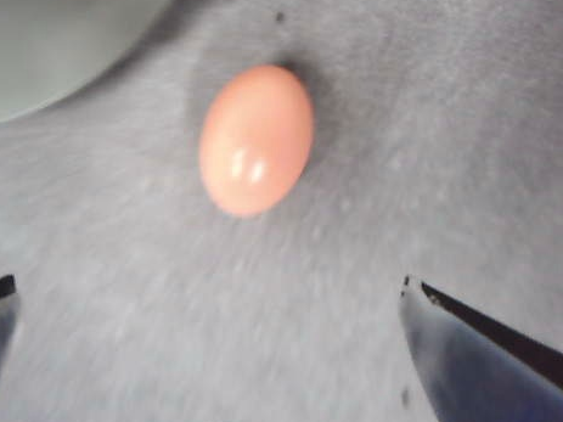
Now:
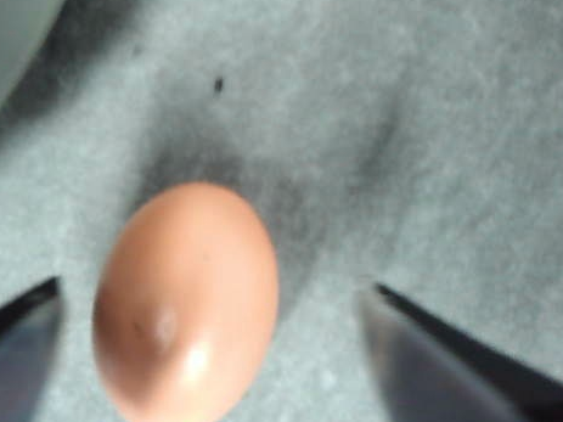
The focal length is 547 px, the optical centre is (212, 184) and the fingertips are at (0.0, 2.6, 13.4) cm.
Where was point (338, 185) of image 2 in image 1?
[354, 77]
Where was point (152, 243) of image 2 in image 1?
[236, 111]
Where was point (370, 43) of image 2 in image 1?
out of view
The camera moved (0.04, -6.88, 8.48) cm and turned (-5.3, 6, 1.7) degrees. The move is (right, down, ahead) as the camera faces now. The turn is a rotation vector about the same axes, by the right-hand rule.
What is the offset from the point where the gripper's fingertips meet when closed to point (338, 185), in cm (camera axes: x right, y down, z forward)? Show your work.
Same point in image 1: (354, 77)
Lens distortion: small
With the camera's turn undone = (354, 77) rotated by (5.3, -6, -1.7) degrees = (293, 23)
Disparity in y = 23 − 185 = -162 px
Pixels from centre = 23 − 184 = -161 px
Depth = (focal length × move down − pixels from centre × move ahead) ÷ disparity = (547 × (-6.88) − (-161) × 8.48) ÷ (-162) = (-3763.36 − (-1365.28)) ÷ (-162) = -2398.08 ÷ (-162) = 14.8 cm
Right of the camera = (x − centre x) × depth ÷ focal length = (338 − 212) × 14.8 ÷ 547 = 3.4 cm
Down from the camera = (y − centre y) × depth ÷ focal length = (185 − 184) × 14.8 ÷ 547 = 0.0 cm
Offset = (right, down, depth) − fingertips = (3.4, 0.0, 14.8) − (0.0, 2.6, 13.4) = (3.4, -2.6, 1.4) cm
Between the fingers? no
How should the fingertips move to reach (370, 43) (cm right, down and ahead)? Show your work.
Same point in image 1: out of view, so can't triangulate
Estimated depth ≈ 14.5 cm
Right of the camera = (x − centre x) × depth ÷ focal length = (370 − 212) × 14.5 ÷ 547 = 4.2 cm
Down from the camera = (y − centre y) × depth ÷ focal length = (43 − 184) × 14.5 ÷ 547 = -3.7 cm
Offset = (right, down, depth) − fingertips = (4.2, -3.7, 14.5) − (0.0, 2.6, 13.4) = (4.2, -6.3, 1.1) cm
Between the fingers? no
